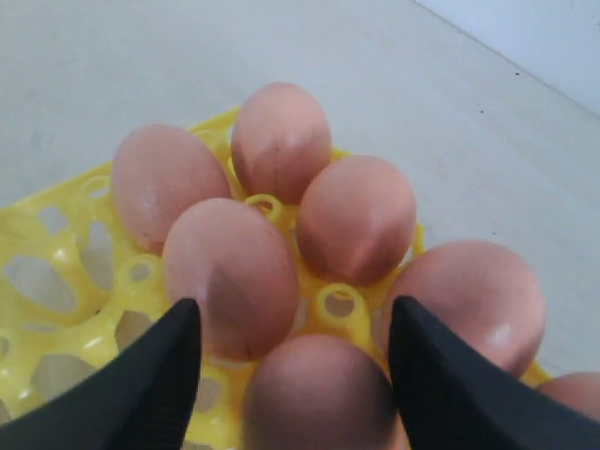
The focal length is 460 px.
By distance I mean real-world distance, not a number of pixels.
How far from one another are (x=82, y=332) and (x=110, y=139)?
0.506ft

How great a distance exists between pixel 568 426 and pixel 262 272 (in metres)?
0.086

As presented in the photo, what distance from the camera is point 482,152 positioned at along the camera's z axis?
259 millimetres

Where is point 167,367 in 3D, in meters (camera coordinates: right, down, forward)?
(-0.024, 0.029, 0.085)

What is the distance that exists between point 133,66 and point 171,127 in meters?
0.180

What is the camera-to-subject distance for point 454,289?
0.124 m

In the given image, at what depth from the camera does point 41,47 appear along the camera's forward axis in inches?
13.78

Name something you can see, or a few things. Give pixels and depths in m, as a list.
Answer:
- egg (319, 394): 0.106 m

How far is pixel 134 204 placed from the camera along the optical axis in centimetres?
16.5

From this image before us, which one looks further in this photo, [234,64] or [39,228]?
[234,64]

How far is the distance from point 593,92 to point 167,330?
0.912 ft

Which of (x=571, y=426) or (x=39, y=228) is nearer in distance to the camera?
(x=571, y=426)

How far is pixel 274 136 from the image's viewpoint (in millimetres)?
175

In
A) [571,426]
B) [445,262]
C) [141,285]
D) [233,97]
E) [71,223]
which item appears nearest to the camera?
[571,426]

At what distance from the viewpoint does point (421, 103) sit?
11.38 inches

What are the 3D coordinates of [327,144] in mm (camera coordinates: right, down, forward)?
(12, -24, 185)

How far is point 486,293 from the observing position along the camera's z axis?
0.397ft

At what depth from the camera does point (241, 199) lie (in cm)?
19.0
